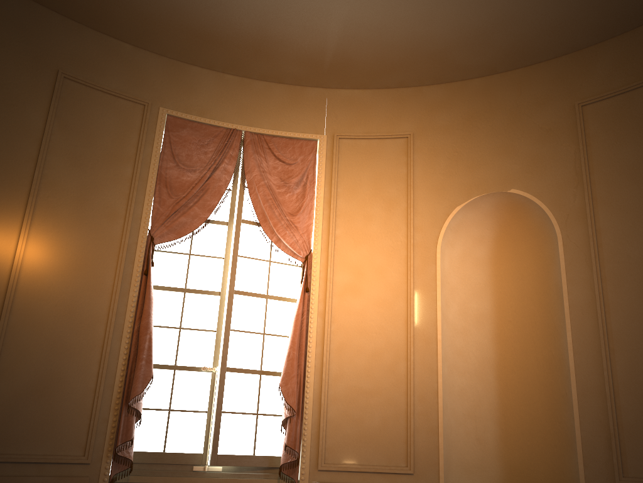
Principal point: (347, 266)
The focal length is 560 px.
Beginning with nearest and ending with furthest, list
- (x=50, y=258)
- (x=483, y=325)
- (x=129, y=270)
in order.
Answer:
1. (x=50, y=258)
2. (x=129, y=270)
3. (x=483, y=325)

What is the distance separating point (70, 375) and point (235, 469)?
1.37 metres

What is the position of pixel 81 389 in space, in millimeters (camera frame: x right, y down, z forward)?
(-1819, 838, 3819)

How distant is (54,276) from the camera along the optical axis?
12.8 feet

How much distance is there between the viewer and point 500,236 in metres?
4.78

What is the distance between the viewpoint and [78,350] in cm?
387

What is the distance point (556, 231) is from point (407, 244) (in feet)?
3.77

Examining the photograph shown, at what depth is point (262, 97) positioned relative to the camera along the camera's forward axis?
499 centimetres

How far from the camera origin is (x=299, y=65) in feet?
15.8

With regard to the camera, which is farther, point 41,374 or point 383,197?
point 383,197

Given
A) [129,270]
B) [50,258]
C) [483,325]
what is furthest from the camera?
[483,325]

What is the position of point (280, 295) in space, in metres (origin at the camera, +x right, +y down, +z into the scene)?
(-0.56, 0.23, 4.67)

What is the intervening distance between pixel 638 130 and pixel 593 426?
7.01ft

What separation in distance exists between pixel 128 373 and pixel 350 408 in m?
1.62

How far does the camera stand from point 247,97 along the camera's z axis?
4961mm

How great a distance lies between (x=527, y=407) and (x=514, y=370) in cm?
30

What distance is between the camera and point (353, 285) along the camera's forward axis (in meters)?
4.52

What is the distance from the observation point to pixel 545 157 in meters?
4.42

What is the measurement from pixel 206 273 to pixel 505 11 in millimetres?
3088

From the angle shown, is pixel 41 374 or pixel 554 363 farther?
pixel 554 363

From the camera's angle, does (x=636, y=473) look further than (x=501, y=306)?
No

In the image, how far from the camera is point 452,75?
488 centimetres

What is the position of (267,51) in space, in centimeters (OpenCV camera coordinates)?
(-67, -181, 467)
